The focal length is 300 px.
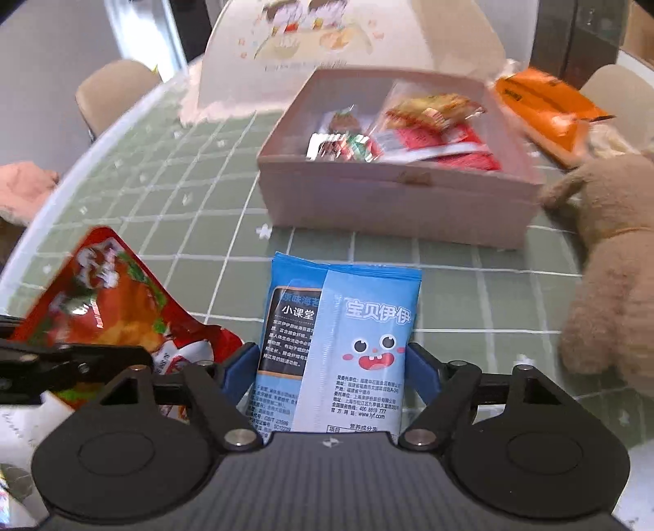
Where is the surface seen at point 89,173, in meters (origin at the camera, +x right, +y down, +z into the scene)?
(-0.402, -0.171, 0.371)

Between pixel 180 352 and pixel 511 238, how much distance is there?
237 mm

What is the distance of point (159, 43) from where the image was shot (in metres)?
1.97

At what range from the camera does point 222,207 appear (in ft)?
0.87

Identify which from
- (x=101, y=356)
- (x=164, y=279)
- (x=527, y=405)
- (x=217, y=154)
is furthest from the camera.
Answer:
(x=217, y=154)

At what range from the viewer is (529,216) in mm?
180

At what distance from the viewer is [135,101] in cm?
81.3

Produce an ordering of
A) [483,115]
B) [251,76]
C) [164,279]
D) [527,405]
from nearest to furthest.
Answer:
1. [527,405]
2. [164,279]
3. [483,115]
4. [251,76]

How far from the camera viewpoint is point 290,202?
8.59 inches

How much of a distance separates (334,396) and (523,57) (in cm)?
222.7

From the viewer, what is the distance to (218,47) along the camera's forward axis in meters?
0.35

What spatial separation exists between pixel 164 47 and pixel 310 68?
3.10m

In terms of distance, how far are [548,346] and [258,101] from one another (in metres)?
0.45

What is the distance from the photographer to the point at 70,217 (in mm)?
307

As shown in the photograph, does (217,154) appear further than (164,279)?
Yes

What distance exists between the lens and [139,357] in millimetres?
126

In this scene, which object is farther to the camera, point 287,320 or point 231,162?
point 231,162

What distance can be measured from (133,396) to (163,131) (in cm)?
46.3

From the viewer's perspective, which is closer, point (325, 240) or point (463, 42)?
point (325, 240)

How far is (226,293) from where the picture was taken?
0.21 metres

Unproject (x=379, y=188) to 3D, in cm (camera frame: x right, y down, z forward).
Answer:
(3.3, -5.7, 19.2)

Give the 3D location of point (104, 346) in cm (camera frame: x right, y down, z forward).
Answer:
(-10.5, 3.3, 11.2)

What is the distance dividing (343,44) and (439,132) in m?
0.22
